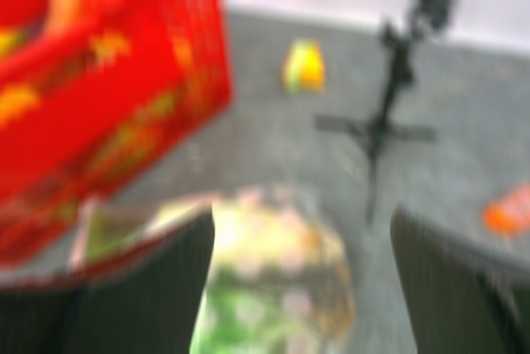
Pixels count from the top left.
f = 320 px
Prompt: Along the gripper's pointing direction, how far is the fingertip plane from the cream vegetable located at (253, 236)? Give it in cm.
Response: ~7 centimetres.

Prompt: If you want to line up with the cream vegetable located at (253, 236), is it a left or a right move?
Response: Left.

